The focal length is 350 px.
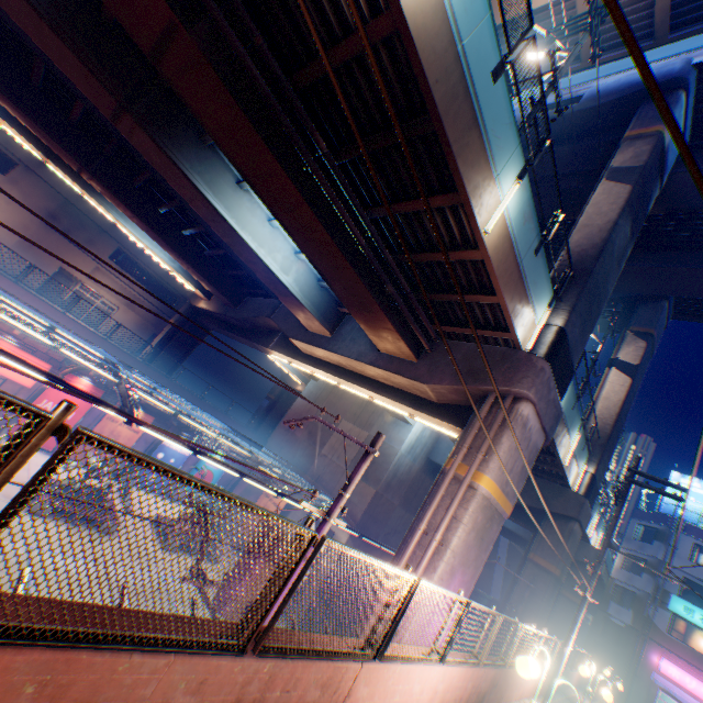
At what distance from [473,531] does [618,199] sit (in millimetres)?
13853

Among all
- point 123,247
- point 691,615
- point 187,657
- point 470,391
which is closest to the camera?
point 187,657

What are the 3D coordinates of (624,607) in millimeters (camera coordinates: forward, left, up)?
(30281, -23515, -22096)

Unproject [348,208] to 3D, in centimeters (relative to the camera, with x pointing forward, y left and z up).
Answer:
(1009, 8, 411)

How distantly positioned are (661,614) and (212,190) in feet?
142

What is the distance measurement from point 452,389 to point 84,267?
40.5m

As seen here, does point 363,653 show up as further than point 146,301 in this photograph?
No

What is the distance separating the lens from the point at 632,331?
24.5 metres

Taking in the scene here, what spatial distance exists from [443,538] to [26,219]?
4376cm

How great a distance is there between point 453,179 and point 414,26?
9.10 feet

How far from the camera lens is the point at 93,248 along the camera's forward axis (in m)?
36.5

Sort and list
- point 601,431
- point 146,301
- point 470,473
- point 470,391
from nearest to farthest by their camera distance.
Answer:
1. point 470,473
2. point 470,391
3. point 601,431
4. point 146,301

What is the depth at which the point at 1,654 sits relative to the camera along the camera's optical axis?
2020 mm

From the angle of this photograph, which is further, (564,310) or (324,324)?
(324,324)

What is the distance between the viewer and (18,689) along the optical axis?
211 centimetres

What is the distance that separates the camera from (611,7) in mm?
1531

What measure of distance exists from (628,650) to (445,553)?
106ft

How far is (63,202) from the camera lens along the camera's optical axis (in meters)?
34.2

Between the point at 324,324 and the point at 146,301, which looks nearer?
the point at 324,324

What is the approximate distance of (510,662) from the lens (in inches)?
393

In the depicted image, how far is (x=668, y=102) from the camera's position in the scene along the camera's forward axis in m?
15.6

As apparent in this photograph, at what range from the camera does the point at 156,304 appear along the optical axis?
41438 mm

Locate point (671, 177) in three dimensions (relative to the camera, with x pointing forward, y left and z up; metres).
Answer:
(18.28, -16.65, 9.05)
